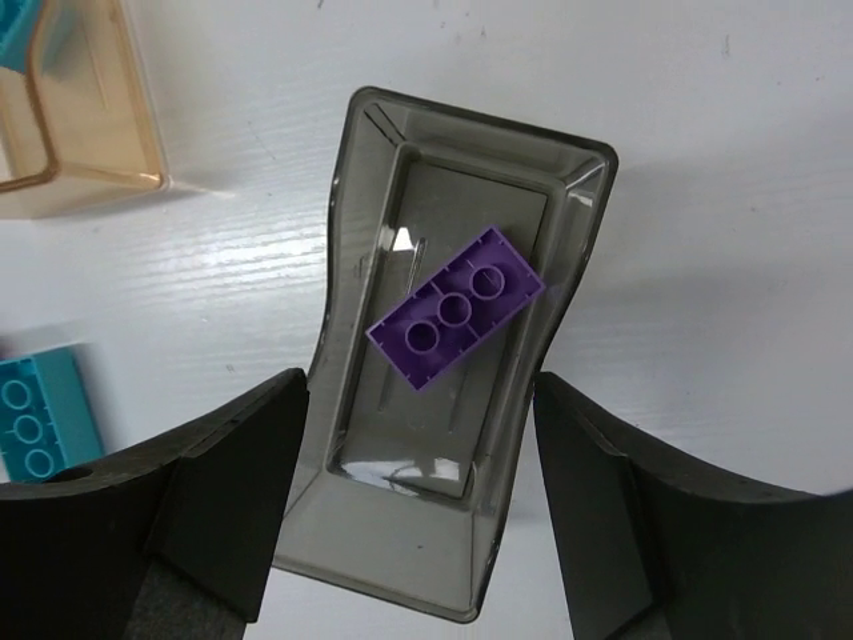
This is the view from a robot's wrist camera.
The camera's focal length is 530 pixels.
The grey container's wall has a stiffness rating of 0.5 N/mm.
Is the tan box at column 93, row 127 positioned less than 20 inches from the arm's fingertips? Yep.
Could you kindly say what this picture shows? It shows a gripper's view of a purple toy brick lying in a see-through grey container, with a teal brick and part of an amber container nearby.
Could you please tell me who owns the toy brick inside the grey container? I'm sorry, but the photo can't show who owns that brick.
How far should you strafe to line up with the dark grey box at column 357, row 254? Left: 1 inch.
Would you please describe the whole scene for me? A see-through grey container with a purple toy brick in it sits on a white surface, between two dark gripper fingers. To the left there is a teal toy brick, and in the top left corner part of a see-through amber container is visible with something teal by it.
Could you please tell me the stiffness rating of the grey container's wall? The stiffness rating of the grey container's wall is 0.5 N/mm.
